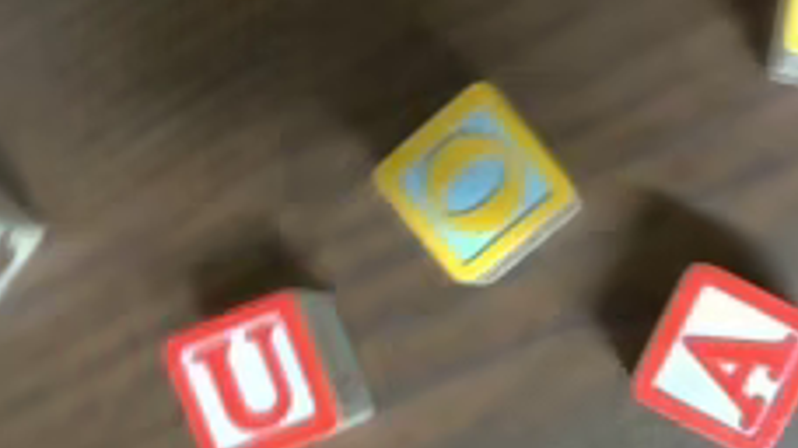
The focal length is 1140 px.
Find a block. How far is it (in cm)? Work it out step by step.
Location: (733, 358)
Edges: (694, 432), (765, 291)
Size in the image = √((765 − 694)² + (432 − 291)²) = 158 px
Real size ≈ 3.0 cm
Distance = focal length × real size / size in the image = 1140 × 3.0 / 158 = 21.6 cm
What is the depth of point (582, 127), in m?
0.250
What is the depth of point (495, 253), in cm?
22.4
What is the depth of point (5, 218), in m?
0.251
